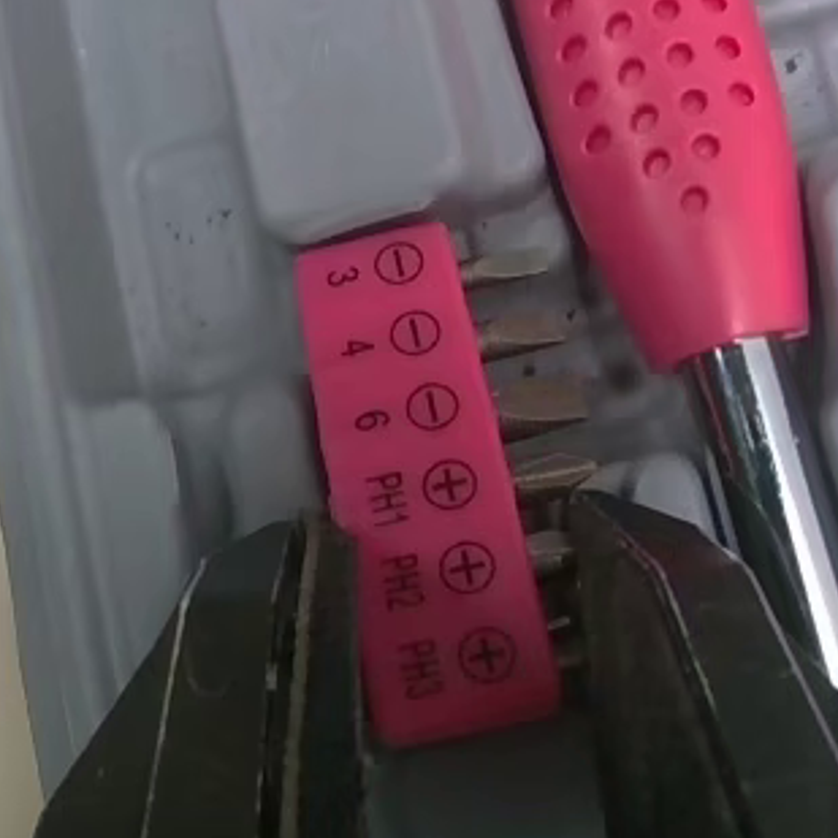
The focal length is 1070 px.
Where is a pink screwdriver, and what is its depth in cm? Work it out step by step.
Pixel: (654, 85)
Edges: (595, 260), (797, 207)
Apparent size = √((797 - 595)² + (260 - 207)²) = 209 px
Actual size ≈ 1.9 cm
Depth = focal length × actual size / apparent size = 1070 × 1.9 / 209 = 9.7 cm
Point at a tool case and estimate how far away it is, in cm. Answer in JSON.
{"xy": [123, 71], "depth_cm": 12.2}
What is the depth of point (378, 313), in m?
0.102
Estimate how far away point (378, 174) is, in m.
0.100
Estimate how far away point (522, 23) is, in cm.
10.7
